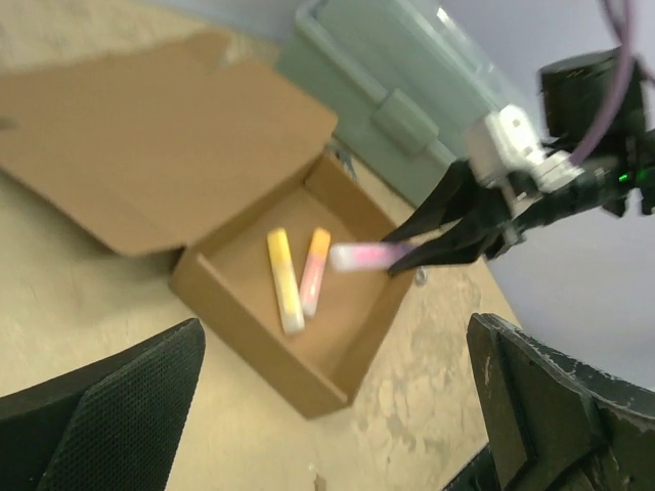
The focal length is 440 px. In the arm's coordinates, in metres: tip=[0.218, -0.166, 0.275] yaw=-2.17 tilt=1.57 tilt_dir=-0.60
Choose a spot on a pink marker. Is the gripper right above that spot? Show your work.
Pink marker: at (360, 256)
Where the gripper would land: (118, 484)
Offset right in the image ≈ 0.099 m
Offset up in the image ≈ 0.163 m
Image right, in the arm's axes = (cos(yaw), sin(yaw)) = (cos(-2.17), sin(-2.17)) = (-0.564, -0.826)
Image up, in the arm's axes = (-sin(yaw), cos(yaw)) = (0.826, -0.564)
Move = offset right * image right + offset up * image up = 0.099 * (-0.564, -0.826) + 0.163 * (0.826, -0.564) = (0.079, -0.174) m
Target = tip + move = (0.218, -0.166) + (0.079, -0.174) = (0.297, -0.340) m
Length of the move = sqrt(0.079^2 + (-0.174)^2) = 0.191 m
Lined up (within 0.02 m)? 0.191 >= 0.02, so no
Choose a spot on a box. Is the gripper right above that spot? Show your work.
Box: at (165, 142)
Where the gripper would land: (118, 484)
Offset right in the image ≈ -0.070 m (measured parallel to the ground, though from here the point appears right of the landing spot)
Offset up in the image ≈ 0.298 m
Image right, in the arm's axes = (cos(yaw), sin(yaw)) = (cos(-2.17), sin(-2.17)) = (-0.564, -0.826)
Image up, in the arm's axes = (-sin(yaw), cos(yaw)) = (0.826, -0.564)
Move = offset right * image right + offset up * image up = -0.070 * (-0.564, -0.826) + 0.298 * (0.826, -0.564) = (0.286, -0.110) m
Target = tip + move = (0.218, -0.166) + (0.286, -0.110) = (0.504, -0.276) m
Length of the move = sqrt(0.286^2 + (-0.110)^2) = 0.306 m
Lined up (within 0.02 m)? 0.306 >= 0.02, so no
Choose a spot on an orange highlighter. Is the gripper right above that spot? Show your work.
Orange highlighter: at (318, 251)
Where the gripper would land: (118, 484)
Offset right in the image ≈ 0.127 m
Offset up in the image ≈ 0.267 m
Image right, in the arm's axes = (cos(yaw), sin(yaw)) = (cos(-2.17), sin(-2.17)) = (-0.564, -0.826)
Image up, in the arm's axes = (-sin(yaw), cos(yaw)) = (0.826, -0.564)
Move = offset right * image right + offset up * image up = 0.127 * (-0.564, -0.826) + 0.267 * (0.826, -0.564) = (0.149, -0.255) m
Target = tip + move = (0.218, -0.166) + (0.149, -0.255) = (0.367, -0.421) m
Length of the move = sqrt(0.149^2 + (-0.255)^2) = 0.295 m
Lined up (within 0.02 m)? 0.295 >= 0.02, so no
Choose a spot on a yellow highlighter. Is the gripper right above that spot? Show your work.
Yellow highlighter: at (278, 246)
Where the gripper would land: (118, 484)
Offset right in the image ≈ 0.077 m
Offset up in the image ≈ 0.247 m
Image right, in the arm's axes = (cos(yaw), sin(yaw)) = (cos(-2.17), sin(-2.17)) = (-0.564, -0.826)
Image up, in the arm's axes = (-sin(yaw), cos(yaw)) = (0.826, -0.564)
Move = offset right * image right + offset up * image up = 0.077 * (-0.564, -0.826) + 0.247 * (0.826, -0.564) = (0.161, -0.203) m
Target = tip + move = (0.218, -0.166) + (0.161, -0.203) = (0.379, -0.369) m
Length of the move = sqrt(0.161^2 + (-0.203)^2) = 0.259 m
Lined up (within 0.02 m)? 0.259 >= 0.02, so no
